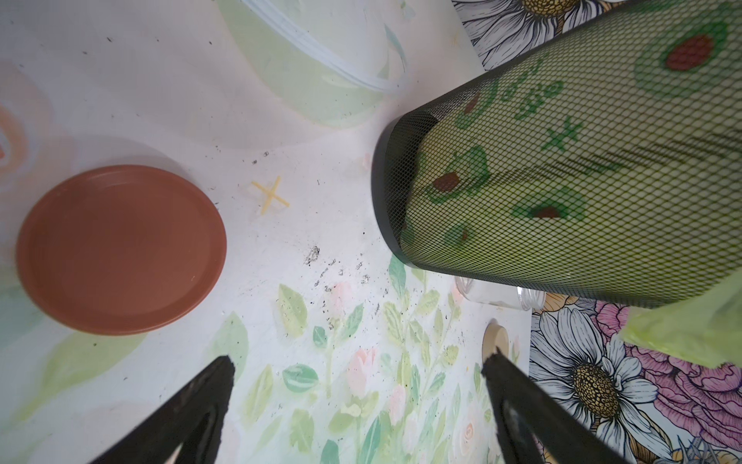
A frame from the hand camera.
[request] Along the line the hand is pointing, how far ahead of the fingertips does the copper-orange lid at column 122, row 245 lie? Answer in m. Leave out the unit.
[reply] 0.047
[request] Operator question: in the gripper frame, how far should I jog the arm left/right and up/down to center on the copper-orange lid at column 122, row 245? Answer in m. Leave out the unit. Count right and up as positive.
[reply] -0.117, 0.022
